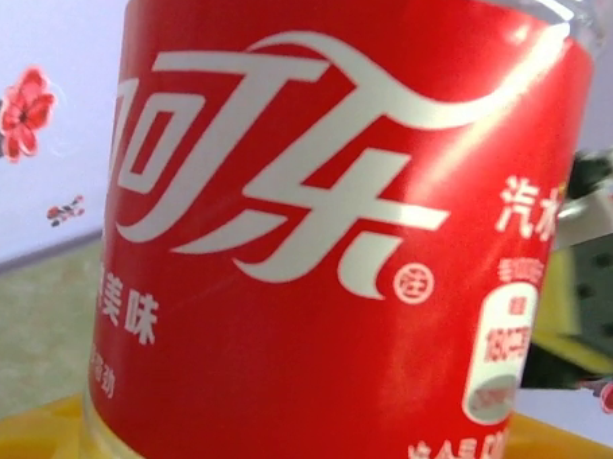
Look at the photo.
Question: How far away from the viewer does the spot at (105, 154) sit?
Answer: The depth is 0.745 metres.

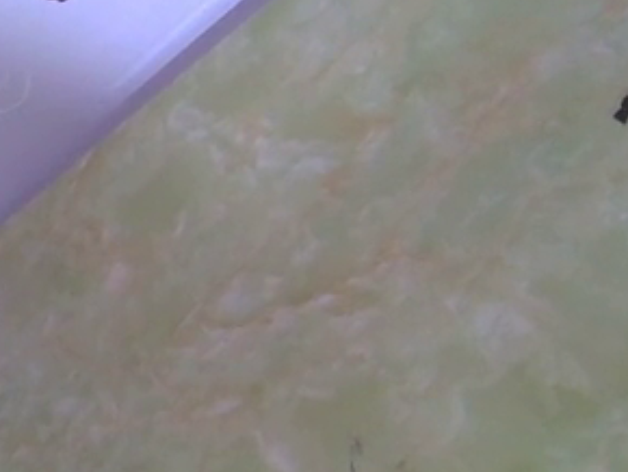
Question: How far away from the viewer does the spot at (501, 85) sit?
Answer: The depth is 0.412 metres.

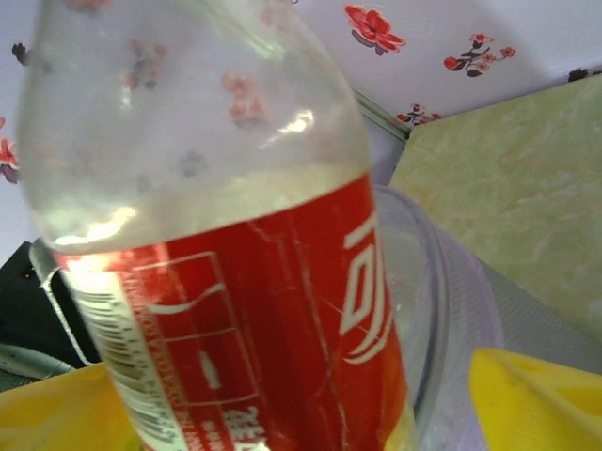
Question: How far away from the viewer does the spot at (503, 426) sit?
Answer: The depth is 0.079 metres.

